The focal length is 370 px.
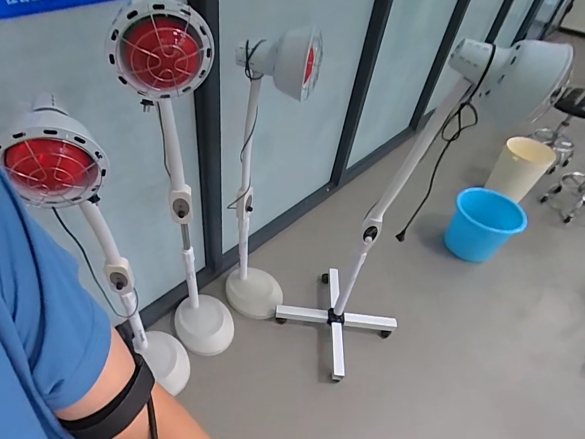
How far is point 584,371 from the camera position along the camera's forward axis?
159.8cm

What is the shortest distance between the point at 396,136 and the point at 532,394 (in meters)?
1.462

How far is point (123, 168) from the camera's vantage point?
120.3 cm

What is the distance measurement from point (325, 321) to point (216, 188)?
0.730 metres

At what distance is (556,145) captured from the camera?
7.581 feet

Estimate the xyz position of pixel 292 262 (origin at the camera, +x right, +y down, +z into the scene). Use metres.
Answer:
(-0.002, 0.215, 1.868)

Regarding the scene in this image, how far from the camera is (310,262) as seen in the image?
184.7 centimetres

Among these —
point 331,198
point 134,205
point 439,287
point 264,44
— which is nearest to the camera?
point 264,44

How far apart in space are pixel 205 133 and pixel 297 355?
0.979 metres

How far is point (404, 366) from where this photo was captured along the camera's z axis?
1.585 metres

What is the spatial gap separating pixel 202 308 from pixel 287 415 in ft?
1.777

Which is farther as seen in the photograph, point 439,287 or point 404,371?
point 439,287

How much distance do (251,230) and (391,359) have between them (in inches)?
33.06

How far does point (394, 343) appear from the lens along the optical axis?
5.356 ft

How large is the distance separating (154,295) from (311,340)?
0.715m

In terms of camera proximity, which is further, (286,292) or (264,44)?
(286,292)

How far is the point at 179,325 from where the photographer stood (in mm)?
1517

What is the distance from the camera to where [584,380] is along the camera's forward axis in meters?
1.576

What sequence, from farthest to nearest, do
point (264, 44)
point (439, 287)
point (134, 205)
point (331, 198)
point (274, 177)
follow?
point (331, 198), point (439, 287), point (274, 177), point (134, 205), point (264, 44)

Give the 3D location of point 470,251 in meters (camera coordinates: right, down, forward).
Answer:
(0.811, 0.148, 1.807)

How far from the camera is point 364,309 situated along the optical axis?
1659mm

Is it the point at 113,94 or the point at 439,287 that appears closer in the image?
the point at 113,94

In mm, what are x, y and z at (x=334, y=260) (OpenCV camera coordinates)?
(195, 195, 1820)
